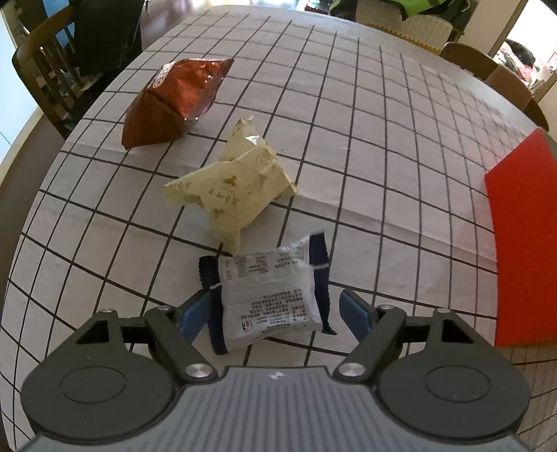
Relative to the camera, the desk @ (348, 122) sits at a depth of 24.4 centimeters.
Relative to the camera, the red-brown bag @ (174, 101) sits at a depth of 15.3 centimeters.
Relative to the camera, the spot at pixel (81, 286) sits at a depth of 15.8 centimeters.
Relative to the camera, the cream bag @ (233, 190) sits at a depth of 14.7 centimeters.
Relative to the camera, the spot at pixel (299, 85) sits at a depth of 25.9 centimeters.
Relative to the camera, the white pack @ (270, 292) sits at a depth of 14.7 centimeters.
